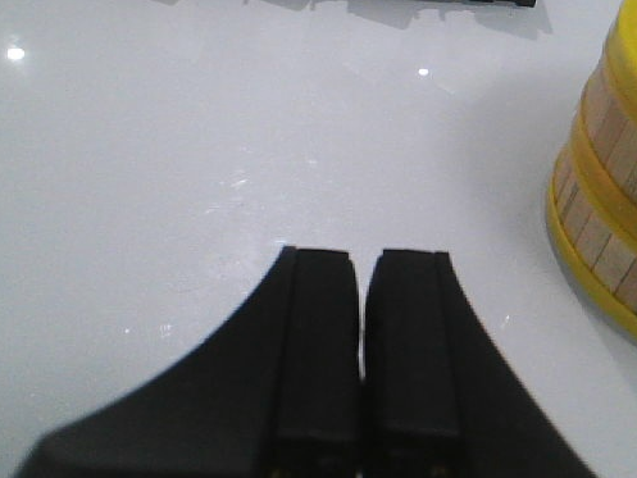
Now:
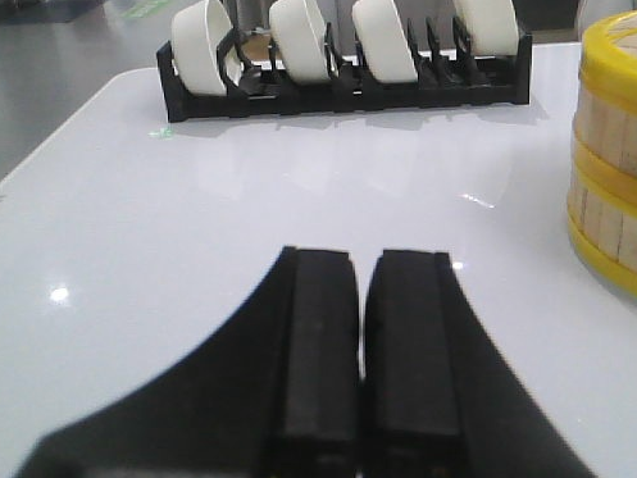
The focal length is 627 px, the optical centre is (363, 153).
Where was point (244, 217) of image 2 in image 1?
[196, 133]
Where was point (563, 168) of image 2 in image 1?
[555, 111]
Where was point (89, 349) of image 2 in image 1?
[13, 303]
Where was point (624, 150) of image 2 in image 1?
[633, 175]
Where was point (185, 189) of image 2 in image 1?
[131, 80]
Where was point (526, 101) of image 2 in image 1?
[531, 3]
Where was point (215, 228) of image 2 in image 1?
[163, 146]
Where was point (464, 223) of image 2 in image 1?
[438, 178]
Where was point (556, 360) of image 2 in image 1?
hidden
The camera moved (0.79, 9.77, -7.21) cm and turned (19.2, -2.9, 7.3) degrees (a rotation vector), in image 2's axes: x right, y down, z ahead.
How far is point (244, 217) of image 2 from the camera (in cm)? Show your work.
In image 1: (196, 133)
Lens distortion: small
With the camera's turn undone = (196, 133) rotated by (-19.2, 2.9, -7.3) degrees = (235, 368)
Parallax in y = 368 - 217 = 151 px
Pixels from centre = 368 - 153 = 215 px
Depth = (focal length · move down - pixels from centre · move ahead) / parallax = (627 · 9.77 - 215 · (-7.21)) / 151 = (6125.79 - (-1550.15)) / 151 = 7675.94 / 151 = 50.8 cm
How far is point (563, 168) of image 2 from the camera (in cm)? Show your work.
In image 1: (555, 111)
Lens distortion: small
With the camera's turn undone = (555, 111) rotated by (-19.2, 2.9, -7.3) degrees = (603, 298)
Parallax in y = 298 - 168 = 130 px
Pixels from centre = 298 - 153 = 145 px
Depth = (focal length · move down - pixels from centre · move ahead) / parallax = (627 · 9.77 - 145 · (-7.21)) / 130 = (6125.79 - (-1045.45)) / 130 = 7171.24 / 130 = 55.2 cm
